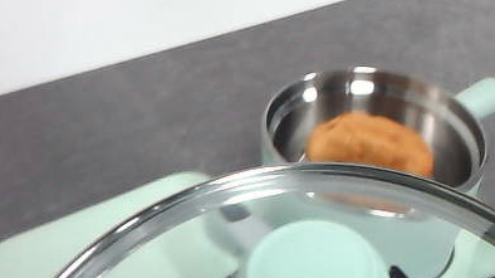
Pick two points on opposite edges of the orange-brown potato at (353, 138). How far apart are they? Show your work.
Real span ≈ 8.5 cm
Edge pixels: (312, 133), (430, 149)
Apparent span = √((430 − 312)² + (149 − 133)²) = 119 px
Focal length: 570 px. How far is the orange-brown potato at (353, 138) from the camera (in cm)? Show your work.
Depth = focal length × real span / apparent span = 570 × 8.5 / 119 = 40.7 cm
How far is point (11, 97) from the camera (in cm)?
63.9
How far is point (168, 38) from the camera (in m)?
0.74
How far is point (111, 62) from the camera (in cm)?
70.7
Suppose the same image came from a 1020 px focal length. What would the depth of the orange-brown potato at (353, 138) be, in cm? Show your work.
Depth = focal length × real span / apparent span = 1020 × 8.5 / 119 = 72.9 cm
